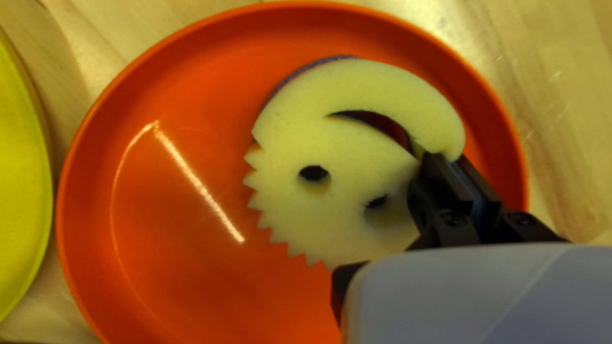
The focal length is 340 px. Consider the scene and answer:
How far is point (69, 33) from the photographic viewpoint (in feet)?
0.52

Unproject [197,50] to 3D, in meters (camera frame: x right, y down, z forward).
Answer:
(-0.050, -0.056, 0.160)

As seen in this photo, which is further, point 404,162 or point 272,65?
point 272,65

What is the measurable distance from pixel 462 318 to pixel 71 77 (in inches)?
7.43

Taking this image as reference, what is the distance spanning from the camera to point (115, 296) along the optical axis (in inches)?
7.64

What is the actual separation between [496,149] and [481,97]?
1.28 inches

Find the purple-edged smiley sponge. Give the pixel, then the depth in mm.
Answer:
(345,211), 160 mm

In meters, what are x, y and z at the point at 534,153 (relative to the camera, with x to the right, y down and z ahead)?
(0.140, -0.011, 0.208)

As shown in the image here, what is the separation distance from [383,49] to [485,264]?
12.5cm

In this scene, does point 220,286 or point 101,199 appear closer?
point 101,199

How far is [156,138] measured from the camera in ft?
0.58

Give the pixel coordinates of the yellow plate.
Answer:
[19, 178]

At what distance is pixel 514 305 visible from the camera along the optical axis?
0.214 feet

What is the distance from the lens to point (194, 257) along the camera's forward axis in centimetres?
20.0

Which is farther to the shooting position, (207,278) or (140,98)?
(207,278)

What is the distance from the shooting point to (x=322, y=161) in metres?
0.15

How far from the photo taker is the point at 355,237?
16.6cm

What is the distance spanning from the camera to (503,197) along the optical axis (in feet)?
0.63

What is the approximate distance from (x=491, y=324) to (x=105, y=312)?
20.0 centimetres
